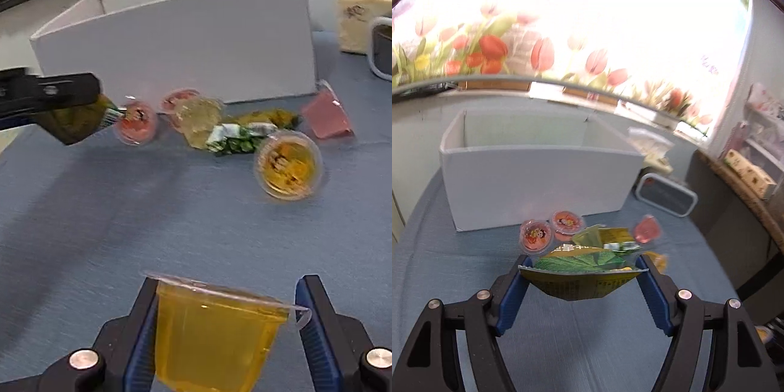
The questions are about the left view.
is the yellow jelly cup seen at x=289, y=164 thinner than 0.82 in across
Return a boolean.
False
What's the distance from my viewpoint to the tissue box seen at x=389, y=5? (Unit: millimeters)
About 358 mm
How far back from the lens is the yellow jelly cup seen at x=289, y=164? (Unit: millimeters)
About 258 mm
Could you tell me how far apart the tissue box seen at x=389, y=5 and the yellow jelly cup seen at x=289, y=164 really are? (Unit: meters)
About 0.251 m
